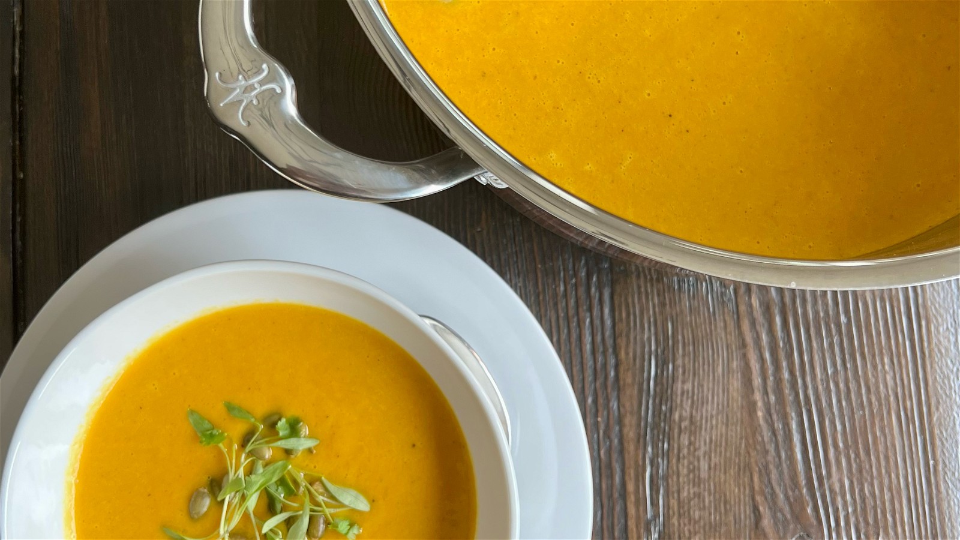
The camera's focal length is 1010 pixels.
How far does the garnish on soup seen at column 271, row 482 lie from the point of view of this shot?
approx. 30.8 cm
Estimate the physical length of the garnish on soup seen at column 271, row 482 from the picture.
approx. 6.3 cm
